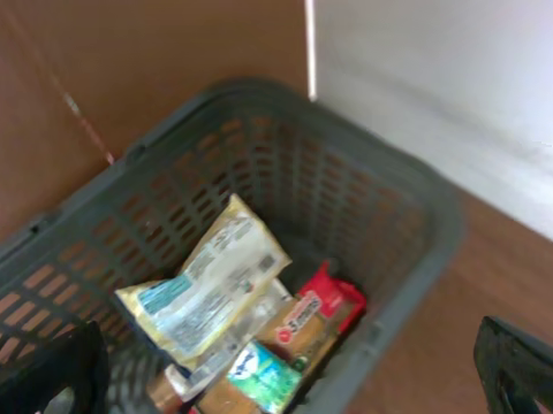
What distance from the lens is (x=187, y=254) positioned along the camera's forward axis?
53.3cm

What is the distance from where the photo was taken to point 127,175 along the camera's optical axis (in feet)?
1.333

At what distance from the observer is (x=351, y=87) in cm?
71.3

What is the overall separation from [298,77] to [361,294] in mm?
464

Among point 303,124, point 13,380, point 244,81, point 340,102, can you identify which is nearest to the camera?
point 13,380

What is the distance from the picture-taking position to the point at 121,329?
51.9 centimetres

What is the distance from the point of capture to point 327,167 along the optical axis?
42.5cm

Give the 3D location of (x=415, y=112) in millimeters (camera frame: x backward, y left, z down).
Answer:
(-634, -240, -164)

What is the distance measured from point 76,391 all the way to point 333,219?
419 mm

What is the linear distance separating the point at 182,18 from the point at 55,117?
203mm

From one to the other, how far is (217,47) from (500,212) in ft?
1.785

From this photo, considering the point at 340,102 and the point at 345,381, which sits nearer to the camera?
the point at 345,381

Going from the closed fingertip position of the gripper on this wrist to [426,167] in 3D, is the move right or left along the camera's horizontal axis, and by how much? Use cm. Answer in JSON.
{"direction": "right", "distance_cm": 13.8}

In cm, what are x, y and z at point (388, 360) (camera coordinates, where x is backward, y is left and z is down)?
(-51.9, -15.9, 21.8)

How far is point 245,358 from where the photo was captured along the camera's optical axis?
0.446m

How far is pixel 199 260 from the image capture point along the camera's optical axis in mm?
476

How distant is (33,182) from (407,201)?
441mm

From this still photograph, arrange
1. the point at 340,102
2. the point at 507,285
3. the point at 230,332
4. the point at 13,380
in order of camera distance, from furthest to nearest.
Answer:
the point at 340,102, the point at 507,285, the point at 230,332, the point at 13,380

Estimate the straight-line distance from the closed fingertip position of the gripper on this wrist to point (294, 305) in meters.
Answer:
0.415

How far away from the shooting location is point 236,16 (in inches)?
22.01

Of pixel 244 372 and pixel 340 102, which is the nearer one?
pixel 244 372

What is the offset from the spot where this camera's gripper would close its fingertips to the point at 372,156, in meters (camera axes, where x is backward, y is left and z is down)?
(-0.271, -0.092, -0.084)

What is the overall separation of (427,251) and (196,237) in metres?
0.332

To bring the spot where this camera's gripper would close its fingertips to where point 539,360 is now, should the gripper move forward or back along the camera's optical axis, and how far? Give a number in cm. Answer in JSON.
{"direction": "back", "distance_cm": 2.7}

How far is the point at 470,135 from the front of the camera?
580mm

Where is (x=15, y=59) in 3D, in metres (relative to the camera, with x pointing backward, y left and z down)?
(-0.390, 0.265, -0.150)

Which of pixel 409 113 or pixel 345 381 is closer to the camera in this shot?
pixel 345 381
